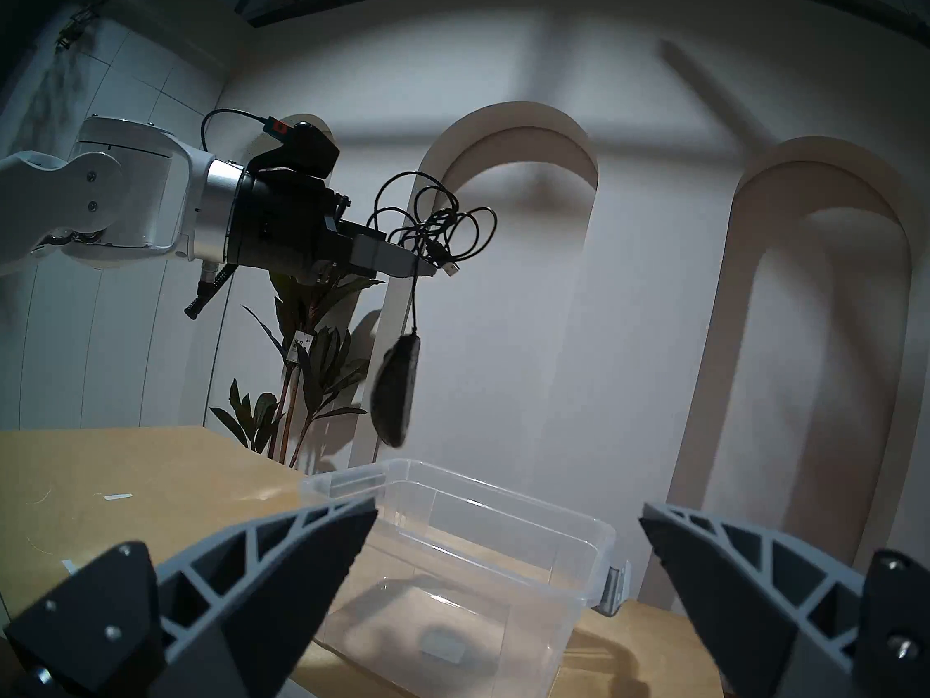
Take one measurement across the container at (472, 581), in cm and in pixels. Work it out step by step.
Actual size ≈ 23.4 cm
Edge pixels: (403, 688), (471, 479)
Size in the image = √((471 − 403)² + (688 − 479)²) = 220 px
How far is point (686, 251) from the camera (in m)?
1.37
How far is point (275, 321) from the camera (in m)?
2.14
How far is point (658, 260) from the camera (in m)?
1.40
